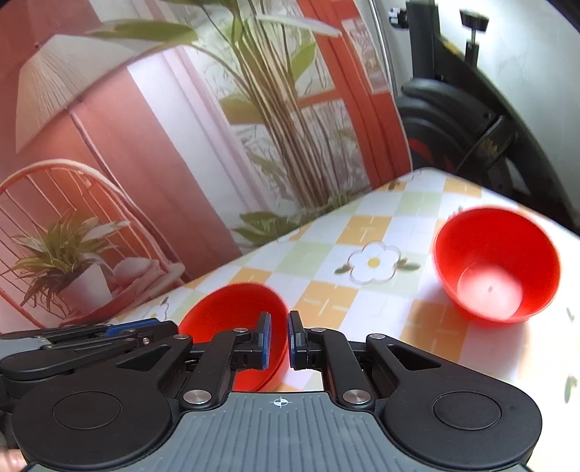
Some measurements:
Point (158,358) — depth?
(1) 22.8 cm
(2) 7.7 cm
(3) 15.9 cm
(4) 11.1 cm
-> (2) 7.7 cm
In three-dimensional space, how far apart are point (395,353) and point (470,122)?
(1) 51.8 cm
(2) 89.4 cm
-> (1) 51.8 cm
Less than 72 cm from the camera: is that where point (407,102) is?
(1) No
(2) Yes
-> (2) Yes
